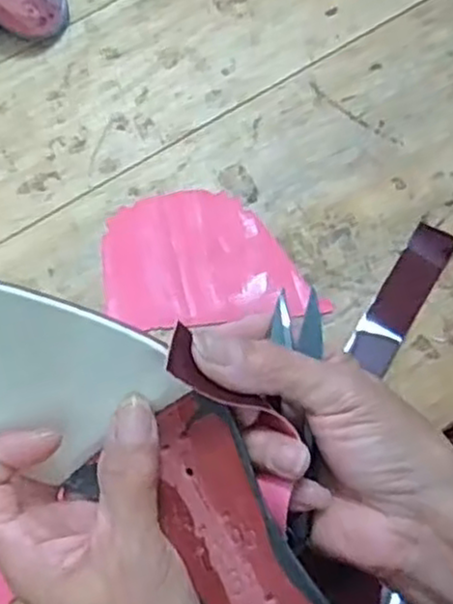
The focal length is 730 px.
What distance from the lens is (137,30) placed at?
1.663 feet

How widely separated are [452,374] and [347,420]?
16.8 cm

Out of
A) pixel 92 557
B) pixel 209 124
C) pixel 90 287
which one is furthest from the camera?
pixel 209 124

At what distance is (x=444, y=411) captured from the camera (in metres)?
0.419

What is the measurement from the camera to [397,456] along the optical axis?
27.2cm

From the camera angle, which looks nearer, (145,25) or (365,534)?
(365,534)

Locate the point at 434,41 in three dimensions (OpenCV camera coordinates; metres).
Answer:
(0.140, -0.176, 0.504)

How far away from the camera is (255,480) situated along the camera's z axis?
11.00 inches

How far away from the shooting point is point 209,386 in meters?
0.275

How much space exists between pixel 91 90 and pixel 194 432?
0.941 feet

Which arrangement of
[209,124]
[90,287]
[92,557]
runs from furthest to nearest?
[209,124]
[90,287]
[92,557]

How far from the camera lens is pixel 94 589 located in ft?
0.856

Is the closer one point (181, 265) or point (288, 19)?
point (181, 265)

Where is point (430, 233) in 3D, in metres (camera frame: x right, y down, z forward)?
(0.123, -0.041, 0.446)

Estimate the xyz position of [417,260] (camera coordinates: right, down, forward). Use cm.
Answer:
(11.4, -2.4, 44.2)

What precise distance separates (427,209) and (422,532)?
0.243 m

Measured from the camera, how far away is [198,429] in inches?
11.54

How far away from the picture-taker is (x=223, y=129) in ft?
1.580

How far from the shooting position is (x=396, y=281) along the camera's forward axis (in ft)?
1.446

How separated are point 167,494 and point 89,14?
362 millimetres

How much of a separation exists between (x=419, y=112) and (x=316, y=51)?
82 mm

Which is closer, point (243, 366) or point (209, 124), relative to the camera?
point (243, 366)

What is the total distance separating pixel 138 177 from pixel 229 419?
22.9cm
